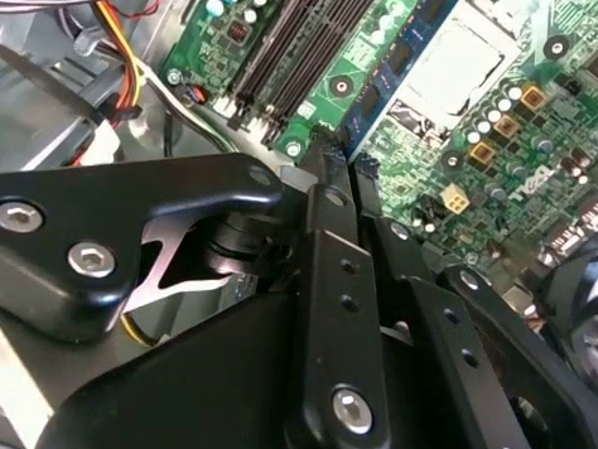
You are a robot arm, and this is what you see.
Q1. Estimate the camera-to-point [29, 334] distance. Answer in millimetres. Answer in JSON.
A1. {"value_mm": 69}

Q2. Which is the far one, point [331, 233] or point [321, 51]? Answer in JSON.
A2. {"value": "point [321, 51]"}

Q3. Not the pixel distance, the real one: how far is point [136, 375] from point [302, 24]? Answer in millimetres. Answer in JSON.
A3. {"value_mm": 201}

